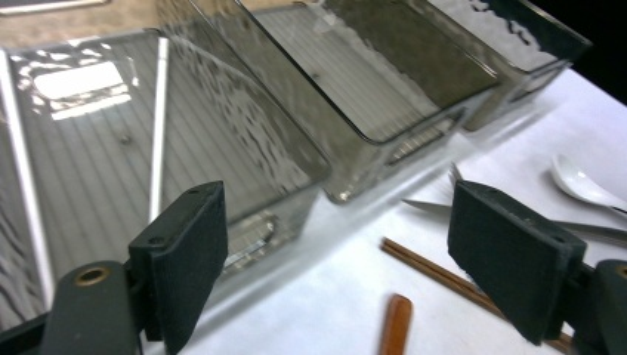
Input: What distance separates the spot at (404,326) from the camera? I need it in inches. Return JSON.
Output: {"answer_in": 7.9}
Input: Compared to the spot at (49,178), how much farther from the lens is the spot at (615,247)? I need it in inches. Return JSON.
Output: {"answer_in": 2.9}
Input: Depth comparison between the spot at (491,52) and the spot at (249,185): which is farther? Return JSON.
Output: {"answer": "spot at (491,52)"}
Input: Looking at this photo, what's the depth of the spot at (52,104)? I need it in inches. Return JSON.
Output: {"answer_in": 9.5}
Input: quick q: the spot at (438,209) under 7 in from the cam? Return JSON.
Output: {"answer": false}
